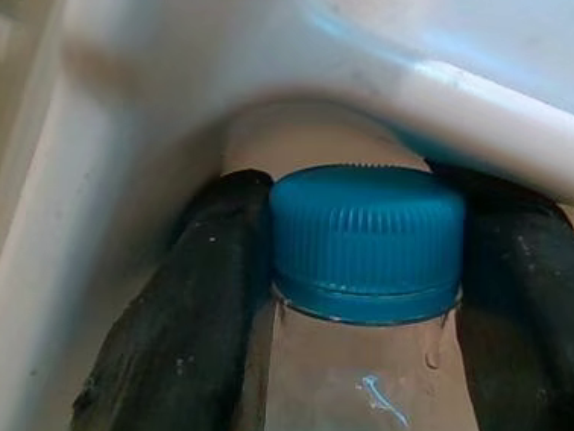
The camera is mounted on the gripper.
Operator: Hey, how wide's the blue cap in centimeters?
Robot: 2.6
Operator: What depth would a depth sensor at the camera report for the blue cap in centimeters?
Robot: 7.8
